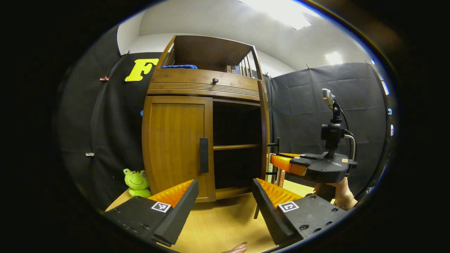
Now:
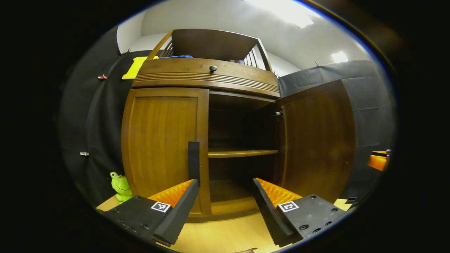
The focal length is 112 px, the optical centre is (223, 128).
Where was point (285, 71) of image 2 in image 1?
[278, 71]
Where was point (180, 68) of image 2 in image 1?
[188, 79]
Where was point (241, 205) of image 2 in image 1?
[240, 190]
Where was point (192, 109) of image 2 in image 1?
[201, 113]
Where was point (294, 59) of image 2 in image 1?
[289, 60]
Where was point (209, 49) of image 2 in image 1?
[208, 54]
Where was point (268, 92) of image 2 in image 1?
[258, 98]
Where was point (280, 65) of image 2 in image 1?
[274, 65]
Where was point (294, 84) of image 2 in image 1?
[285, 85]
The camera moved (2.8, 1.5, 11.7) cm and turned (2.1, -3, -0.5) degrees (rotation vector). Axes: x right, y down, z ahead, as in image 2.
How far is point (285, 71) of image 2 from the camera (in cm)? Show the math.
Match in image 1: (278, 71)
Lens distortion: too large to triangulate
Depth ~ 167.4 cm
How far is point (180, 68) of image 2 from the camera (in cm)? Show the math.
Match in image 1: (188, 79)
Lens distortion: too large to triangulate
Depth ~ 32.9 cm
